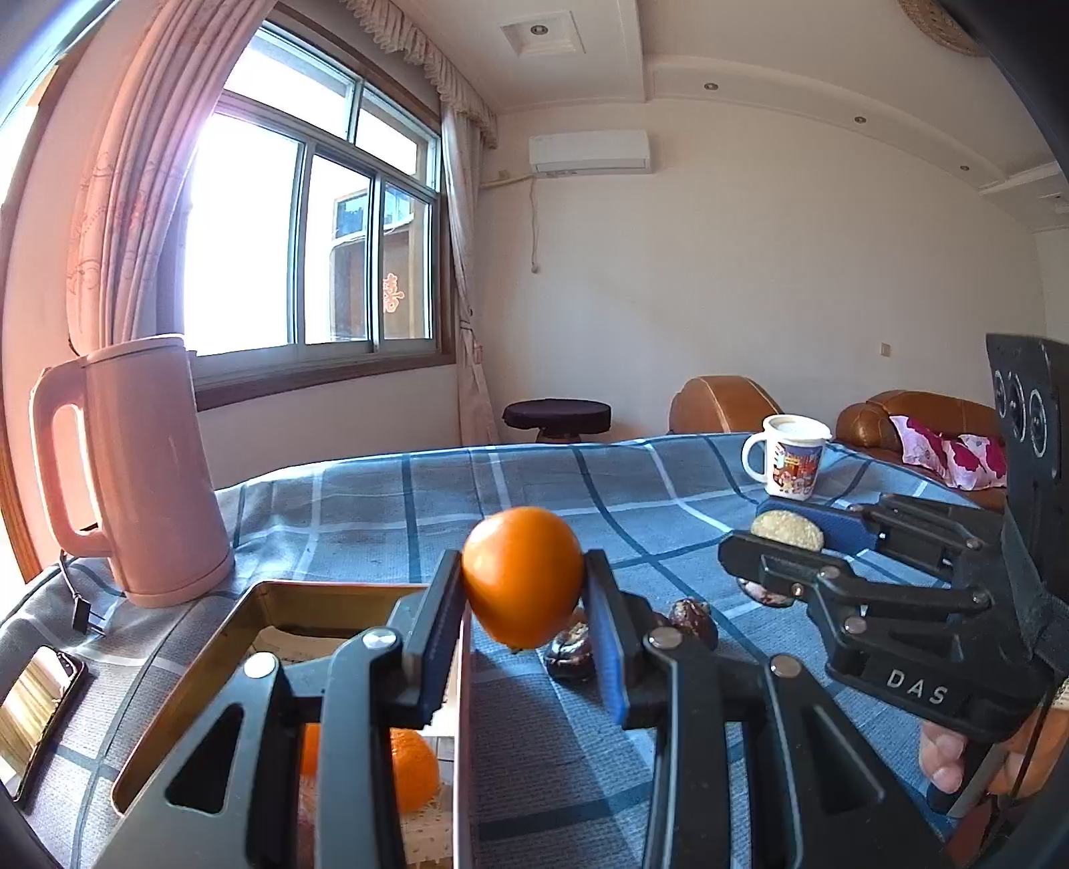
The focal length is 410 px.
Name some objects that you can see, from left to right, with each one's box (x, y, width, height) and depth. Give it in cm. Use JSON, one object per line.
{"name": "rectangular gold tray", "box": [112, 580, 314, 235], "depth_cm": 23.9}
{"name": "pink curtain", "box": [442, 105, 58, 341], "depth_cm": 186.1}
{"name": "dark round stool", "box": [502, 398, 109, 45], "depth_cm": 212.5}
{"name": "white air conditioner", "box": [528, 130, 124, 46], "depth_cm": 202.6}
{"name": "dried red date", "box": [543, 610, 52, 72], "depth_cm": 20.7}
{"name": "dried red date", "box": [667, 598, 51, 51], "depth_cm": 22.1}
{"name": "brown leather sofa", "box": [669, 375, 113, 59], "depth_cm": 136.2}
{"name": "white printed mug", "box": [742, 414, 90, 86], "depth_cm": 42.9}

